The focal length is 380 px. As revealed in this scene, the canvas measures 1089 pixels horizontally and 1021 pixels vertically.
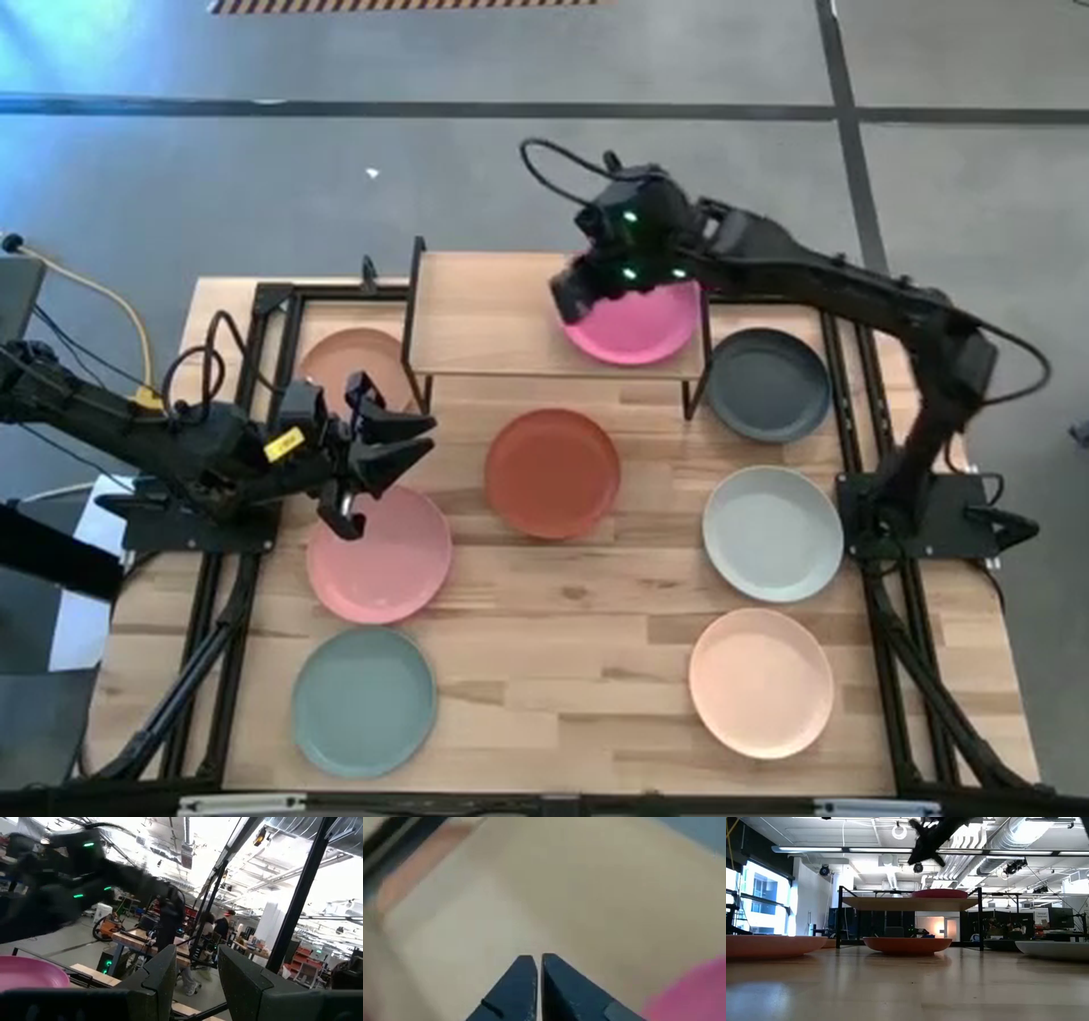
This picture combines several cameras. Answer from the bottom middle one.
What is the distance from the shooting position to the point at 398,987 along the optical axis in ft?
1.44

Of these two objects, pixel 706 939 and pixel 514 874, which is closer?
pixel 706 939

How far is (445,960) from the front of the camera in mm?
259

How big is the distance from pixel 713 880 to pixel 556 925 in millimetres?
94

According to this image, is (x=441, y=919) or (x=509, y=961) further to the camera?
(x=441, y=919)

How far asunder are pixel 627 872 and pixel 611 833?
3.3 centimetres

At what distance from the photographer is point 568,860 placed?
0.26 metres

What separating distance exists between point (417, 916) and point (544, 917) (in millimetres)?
104

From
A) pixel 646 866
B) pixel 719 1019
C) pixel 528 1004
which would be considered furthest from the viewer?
pixel 646 866

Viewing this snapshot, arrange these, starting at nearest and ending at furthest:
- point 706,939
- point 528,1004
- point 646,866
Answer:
1. point 528,1004
2. point 706,939
3. point 646,866

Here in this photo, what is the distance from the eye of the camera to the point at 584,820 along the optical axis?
0.27 metres

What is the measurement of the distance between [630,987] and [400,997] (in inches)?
12.29

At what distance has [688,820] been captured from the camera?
49.09 inches

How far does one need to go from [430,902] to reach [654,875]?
6.42 inches

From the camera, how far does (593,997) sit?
7.8cm

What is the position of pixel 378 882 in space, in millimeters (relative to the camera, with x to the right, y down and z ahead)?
(-240, -53, 515)

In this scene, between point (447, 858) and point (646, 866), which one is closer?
point (646, 866)

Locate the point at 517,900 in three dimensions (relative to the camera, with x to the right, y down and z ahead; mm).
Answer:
(-19, -13, 260)

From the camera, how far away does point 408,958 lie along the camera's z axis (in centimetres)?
26.9

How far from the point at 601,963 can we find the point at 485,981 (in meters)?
0.07

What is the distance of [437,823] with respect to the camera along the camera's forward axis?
50.5cm

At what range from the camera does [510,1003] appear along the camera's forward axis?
7.4 centimetres

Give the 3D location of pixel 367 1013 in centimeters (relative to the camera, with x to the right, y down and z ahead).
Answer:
(-21.5, 11.5, 43.4)
